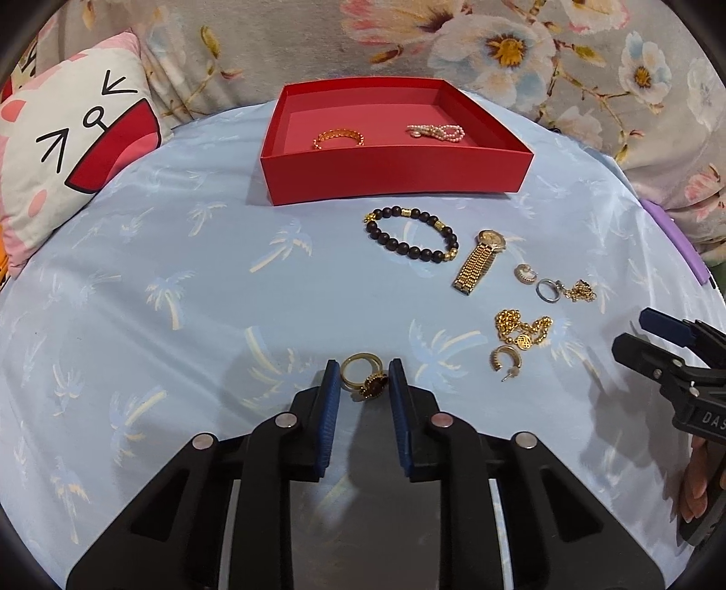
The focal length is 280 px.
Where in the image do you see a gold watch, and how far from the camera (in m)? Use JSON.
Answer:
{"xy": [477, 261], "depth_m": 0.185}

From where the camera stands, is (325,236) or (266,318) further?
(325,236)

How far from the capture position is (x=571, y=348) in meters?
0.143

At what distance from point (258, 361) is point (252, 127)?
348 mm

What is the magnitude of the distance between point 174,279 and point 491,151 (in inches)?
10.51

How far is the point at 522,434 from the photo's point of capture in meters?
0.063

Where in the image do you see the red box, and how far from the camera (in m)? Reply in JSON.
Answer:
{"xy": [394, 177], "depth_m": 0.213}

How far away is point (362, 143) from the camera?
0.889 ft

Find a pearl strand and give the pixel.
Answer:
(435, 132)

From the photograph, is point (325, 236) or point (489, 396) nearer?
point (489, 396)

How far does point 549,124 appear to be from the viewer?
0.372 metres

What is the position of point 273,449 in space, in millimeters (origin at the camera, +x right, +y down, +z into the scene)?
(-23, 39, 61)

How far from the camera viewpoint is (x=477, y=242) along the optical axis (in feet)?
0.661

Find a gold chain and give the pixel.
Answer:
(521, 328)

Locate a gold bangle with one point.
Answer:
(336, 134)

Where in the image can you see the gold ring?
(372, 386)

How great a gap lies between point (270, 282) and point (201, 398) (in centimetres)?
8.1

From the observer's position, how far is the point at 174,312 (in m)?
0.145

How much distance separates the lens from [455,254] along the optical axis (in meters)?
0.187

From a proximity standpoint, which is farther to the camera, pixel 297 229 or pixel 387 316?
pixel 297 229

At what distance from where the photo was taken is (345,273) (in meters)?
0.173

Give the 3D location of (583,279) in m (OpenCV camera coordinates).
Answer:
(0.190, -0.014, 0.185)

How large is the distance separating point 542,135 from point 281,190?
1.361ft
